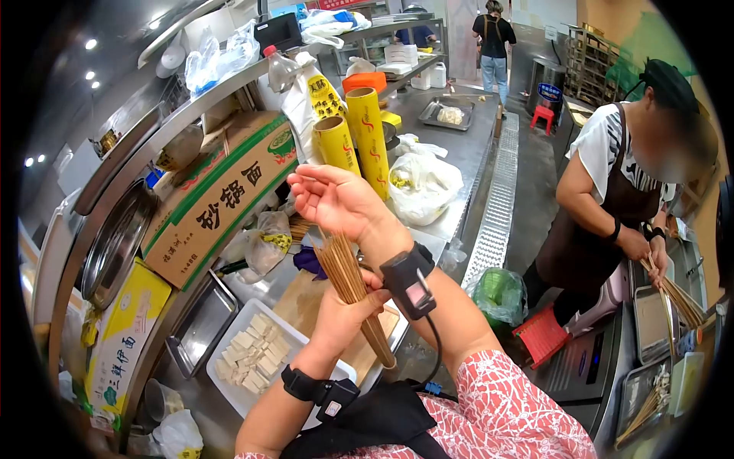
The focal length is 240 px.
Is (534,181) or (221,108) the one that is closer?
(221,108)

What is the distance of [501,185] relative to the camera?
208.2 cm

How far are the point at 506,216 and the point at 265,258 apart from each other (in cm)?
193.1

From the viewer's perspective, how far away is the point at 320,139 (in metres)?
0.549

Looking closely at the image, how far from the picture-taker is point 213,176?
0.390 metres

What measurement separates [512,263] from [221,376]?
1.917m

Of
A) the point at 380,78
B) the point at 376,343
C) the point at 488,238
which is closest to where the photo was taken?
the point at 376,343

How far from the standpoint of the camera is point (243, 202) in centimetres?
47.5

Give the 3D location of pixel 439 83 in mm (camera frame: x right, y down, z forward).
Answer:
(506, -1227, 1566)

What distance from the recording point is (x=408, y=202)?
706mm

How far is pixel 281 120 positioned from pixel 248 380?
0.673 meters

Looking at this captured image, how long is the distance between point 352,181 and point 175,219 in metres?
0.370

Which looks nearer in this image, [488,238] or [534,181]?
[488,238]

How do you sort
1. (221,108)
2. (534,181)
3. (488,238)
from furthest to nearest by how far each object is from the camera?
(534,181) → (488,238) → (221,108)

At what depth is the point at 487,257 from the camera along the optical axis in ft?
5.266

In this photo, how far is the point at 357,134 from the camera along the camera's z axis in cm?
64.2

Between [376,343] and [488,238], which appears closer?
[376,343]

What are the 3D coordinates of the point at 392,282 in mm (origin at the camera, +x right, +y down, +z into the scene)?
(15, 46, 227)

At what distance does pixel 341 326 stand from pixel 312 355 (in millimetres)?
53

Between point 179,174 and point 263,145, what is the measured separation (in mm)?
278

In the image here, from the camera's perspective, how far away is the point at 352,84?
2.771ft

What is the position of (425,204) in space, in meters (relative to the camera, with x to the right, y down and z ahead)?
(0.147, -0.094, 0.697)

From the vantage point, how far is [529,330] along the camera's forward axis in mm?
945
